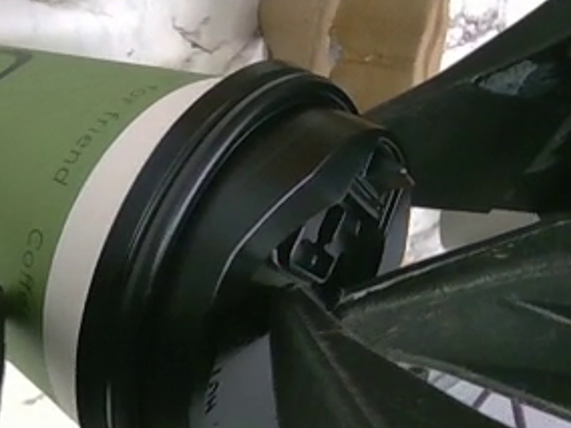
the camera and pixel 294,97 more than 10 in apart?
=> no
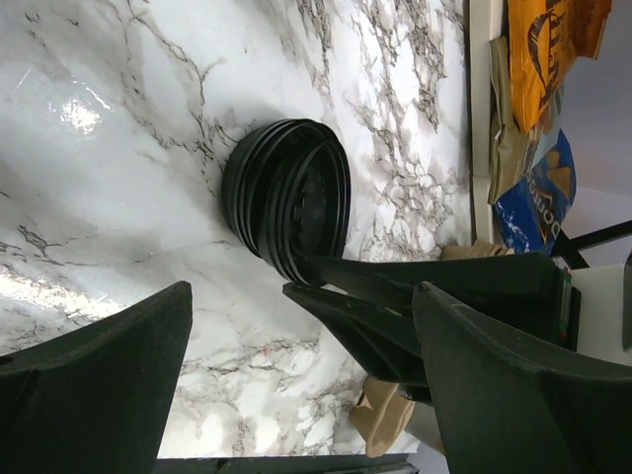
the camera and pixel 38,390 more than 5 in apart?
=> no
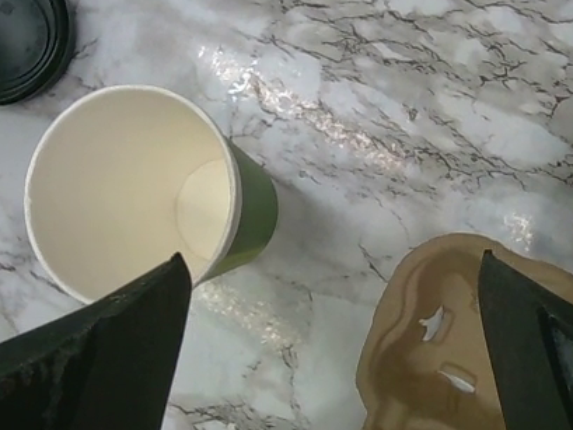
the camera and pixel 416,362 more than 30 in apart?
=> no
